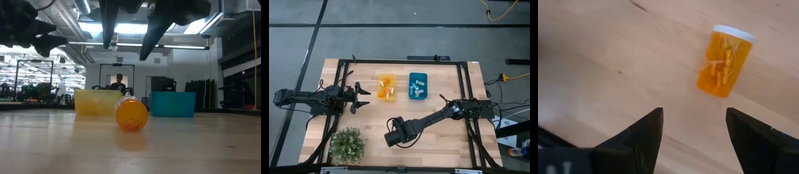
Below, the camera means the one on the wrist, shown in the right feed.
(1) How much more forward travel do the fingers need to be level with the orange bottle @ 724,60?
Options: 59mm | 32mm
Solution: 59mm
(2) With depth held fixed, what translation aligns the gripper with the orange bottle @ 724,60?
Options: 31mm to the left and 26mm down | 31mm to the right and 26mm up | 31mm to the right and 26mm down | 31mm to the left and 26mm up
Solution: 31mm to the right and 26mm up
